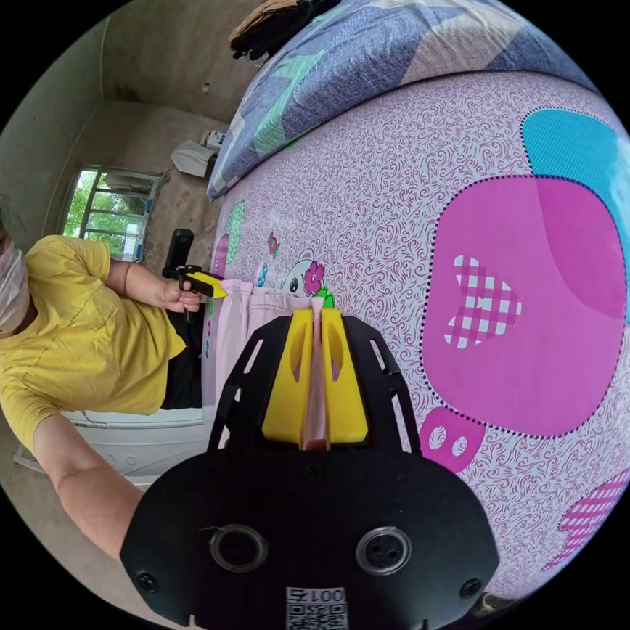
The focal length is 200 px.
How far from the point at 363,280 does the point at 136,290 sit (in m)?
0.61

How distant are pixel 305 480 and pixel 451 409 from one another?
10.4 cm

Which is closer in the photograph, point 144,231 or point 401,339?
point 401,339

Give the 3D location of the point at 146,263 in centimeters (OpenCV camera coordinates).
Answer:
(-207.1, -63.5, 197.4)

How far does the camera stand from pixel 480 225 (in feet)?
0.29

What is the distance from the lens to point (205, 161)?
1.77 meters

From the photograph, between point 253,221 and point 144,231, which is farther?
point 144,231

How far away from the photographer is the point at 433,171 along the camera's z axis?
0.10 m

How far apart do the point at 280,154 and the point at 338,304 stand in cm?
26.5

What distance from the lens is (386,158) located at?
129 mm

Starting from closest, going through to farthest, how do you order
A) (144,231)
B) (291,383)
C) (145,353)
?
1. (291,383)
2. (145,353)
3. (144,231)

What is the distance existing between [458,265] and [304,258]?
0.466ft

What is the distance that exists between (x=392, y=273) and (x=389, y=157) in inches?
3.76

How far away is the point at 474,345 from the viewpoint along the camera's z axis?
3.70 inches

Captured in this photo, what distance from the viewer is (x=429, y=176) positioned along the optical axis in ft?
0.35

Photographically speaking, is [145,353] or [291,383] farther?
[145,353]

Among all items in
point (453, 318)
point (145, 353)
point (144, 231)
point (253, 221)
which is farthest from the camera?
point (144, 231)

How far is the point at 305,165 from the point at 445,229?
0.19 m

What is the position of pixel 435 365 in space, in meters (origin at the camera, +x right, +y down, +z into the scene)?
(0.073, 0.031, 0.110)

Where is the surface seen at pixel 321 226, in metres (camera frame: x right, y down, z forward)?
(0.007, -0.083, 0.184)

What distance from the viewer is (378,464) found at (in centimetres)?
4.6

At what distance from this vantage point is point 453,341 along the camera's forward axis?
0.10 meters

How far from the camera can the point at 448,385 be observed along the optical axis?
104mm
